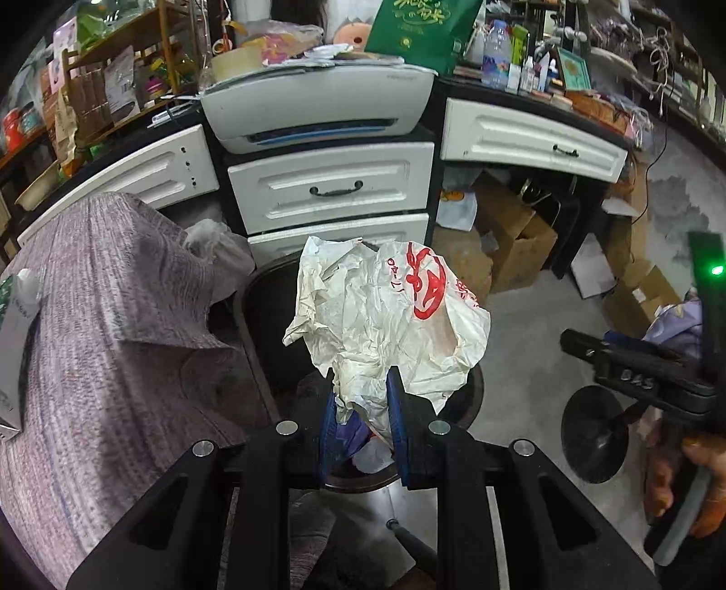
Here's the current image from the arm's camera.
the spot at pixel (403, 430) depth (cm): 8
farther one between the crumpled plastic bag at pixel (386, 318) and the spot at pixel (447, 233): spot at pixel (447, 233)
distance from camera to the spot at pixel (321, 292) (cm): 14
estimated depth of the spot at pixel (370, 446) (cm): 41
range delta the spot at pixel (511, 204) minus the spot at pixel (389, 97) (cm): 44
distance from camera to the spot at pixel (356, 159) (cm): 50
